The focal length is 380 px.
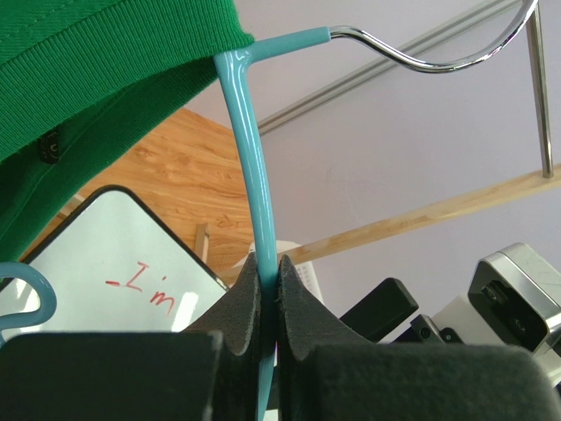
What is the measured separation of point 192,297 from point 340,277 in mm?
575

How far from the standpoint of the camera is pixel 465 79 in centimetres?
83.2

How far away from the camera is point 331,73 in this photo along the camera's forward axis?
90.7cm

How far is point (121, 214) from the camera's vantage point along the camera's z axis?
34.5 cm

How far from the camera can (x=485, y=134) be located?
804mm

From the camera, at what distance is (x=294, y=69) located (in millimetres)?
844

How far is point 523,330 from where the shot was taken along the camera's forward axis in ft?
0.605

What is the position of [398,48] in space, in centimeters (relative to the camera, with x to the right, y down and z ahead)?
(27.1, -37.2, 87.8)

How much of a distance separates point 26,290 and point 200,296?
0.165 m

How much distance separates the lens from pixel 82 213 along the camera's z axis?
32.2 cm

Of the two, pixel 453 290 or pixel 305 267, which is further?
pixel 305 267

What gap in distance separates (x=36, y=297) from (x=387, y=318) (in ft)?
0.911

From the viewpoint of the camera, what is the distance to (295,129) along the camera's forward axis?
3.338 feet

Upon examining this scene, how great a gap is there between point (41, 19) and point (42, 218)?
0.358ft

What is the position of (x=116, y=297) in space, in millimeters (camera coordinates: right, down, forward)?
(-154, 81, 350)

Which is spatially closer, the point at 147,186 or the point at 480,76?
the point at 147,186

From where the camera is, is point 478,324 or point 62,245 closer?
point 478,324

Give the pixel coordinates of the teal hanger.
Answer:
[247,114]
